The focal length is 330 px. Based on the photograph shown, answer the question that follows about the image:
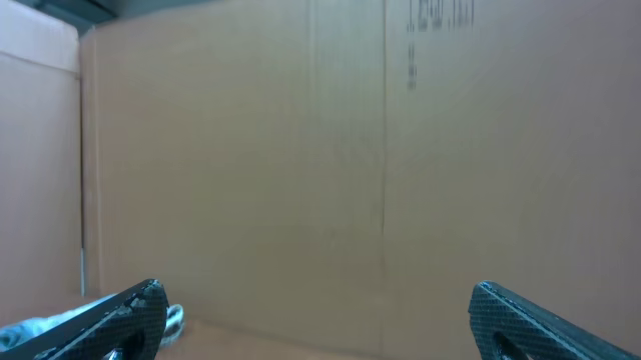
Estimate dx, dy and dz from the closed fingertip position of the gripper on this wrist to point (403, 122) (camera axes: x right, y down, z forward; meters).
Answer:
(0.158, -0.138, 0.503)

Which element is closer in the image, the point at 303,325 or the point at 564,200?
the point at 564,200

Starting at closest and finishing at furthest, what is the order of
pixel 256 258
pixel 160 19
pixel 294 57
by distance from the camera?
1. pixel 294 57
2. pixel 256 258
3. pixel 160 19

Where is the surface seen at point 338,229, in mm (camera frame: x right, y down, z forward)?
(41, 103, 656)

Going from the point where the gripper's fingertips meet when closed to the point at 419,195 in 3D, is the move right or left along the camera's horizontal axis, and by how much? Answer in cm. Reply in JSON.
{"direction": "right", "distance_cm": 18.7}

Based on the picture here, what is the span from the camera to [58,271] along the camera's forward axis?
0.946 m

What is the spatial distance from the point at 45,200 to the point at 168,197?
40.3cm

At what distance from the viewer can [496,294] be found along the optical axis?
8.3 centimetres

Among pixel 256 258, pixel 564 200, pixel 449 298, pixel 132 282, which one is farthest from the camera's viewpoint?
pixel 132 282

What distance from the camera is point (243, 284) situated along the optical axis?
2.445 feet

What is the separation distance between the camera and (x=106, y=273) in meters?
0.925

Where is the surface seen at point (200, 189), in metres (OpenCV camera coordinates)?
(-0.279, 0.026, 0.776)

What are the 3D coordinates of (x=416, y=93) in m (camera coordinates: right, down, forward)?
(0.178, -0.154, 0.586)

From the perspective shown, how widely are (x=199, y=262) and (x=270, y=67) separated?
1.607ft

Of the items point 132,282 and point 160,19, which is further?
point 132,282

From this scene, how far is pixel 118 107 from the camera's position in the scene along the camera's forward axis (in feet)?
2.864

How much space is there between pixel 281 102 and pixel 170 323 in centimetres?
52.8

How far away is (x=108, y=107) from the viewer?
0.889m

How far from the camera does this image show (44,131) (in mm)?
891

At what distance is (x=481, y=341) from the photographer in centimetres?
8.9

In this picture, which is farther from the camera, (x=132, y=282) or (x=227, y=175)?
(x=132, y=282)

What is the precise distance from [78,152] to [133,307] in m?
1.125

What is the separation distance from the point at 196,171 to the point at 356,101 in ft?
1.364

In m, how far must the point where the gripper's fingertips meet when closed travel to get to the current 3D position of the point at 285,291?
0.651

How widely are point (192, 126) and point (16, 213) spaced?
21.61 inches

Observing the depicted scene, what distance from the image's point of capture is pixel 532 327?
69 mm

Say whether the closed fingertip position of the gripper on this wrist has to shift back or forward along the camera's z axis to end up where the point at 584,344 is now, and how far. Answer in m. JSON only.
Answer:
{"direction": "back", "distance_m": 0.036}
